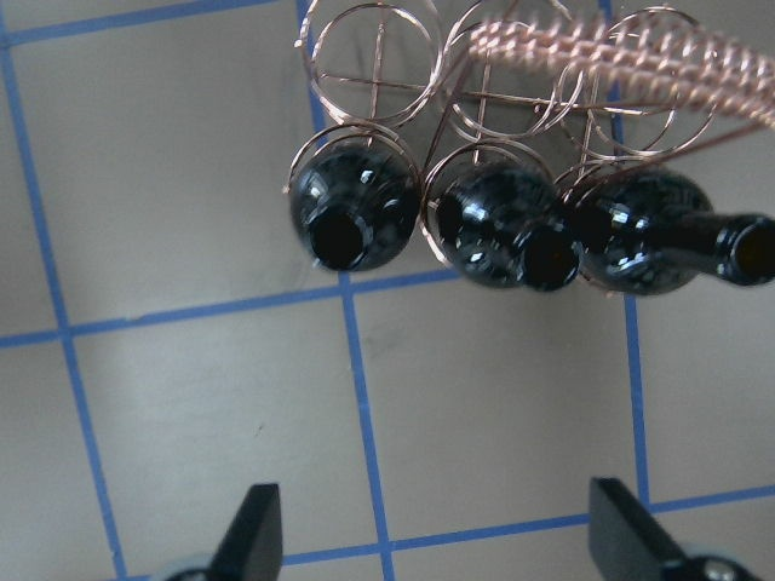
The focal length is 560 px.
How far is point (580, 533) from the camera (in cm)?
51.2
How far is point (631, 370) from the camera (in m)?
0.49
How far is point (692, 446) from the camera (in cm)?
49.9
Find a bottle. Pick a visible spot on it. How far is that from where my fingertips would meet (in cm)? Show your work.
Where the fingertips would meet: pixel (431, 493), depth ≈ 16.0 cm
Bottle: pixel (649, 230), depth ≈ 29.0 cm
Forward = object depth - fingertip depth = 29.0 - 16.0 = 13.0 cm
Right of the fingertips ≈ 12.2 cm
Down from the fingertips ≈ -8.9 cm
Straight-line distance = √(forward² + right² + down²) = √(13.0² + 12.2² + (-8.9)²) = 19.9 cm
